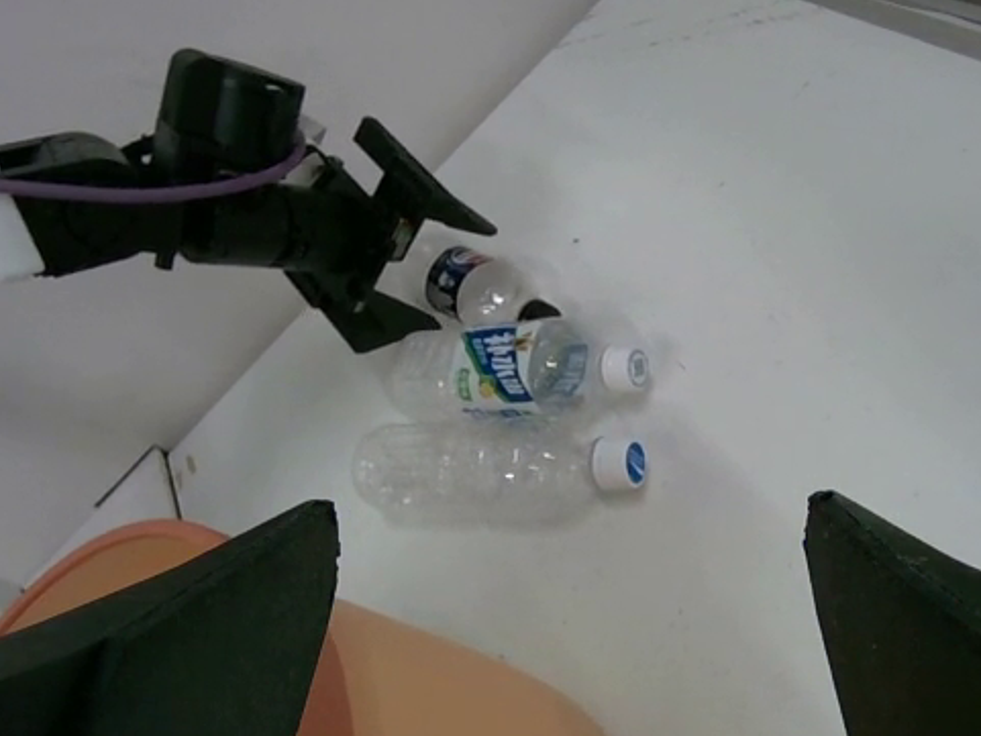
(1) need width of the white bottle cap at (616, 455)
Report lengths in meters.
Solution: 0.032 meters wide.
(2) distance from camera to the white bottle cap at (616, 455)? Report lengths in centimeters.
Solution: Its depth is about 46.7 centimeters.
